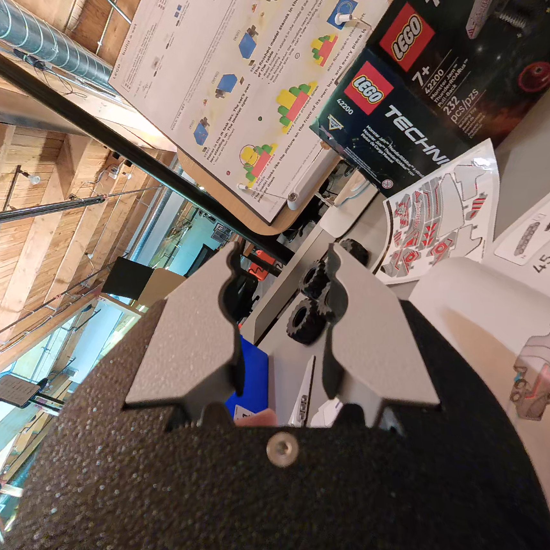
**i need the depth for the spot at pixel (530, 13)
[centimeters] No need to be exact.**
Around 18 cm.

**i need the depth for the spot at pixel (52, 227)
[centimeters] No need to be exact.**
Around 435 cm.

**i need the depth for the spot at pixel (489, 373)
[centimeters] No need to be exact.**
Around 11 cm.

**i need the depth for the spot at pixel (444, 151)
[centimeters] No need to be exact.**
Around 22 cm.

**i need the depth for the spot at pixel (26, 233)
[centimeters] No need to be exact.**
Around 428 cm.

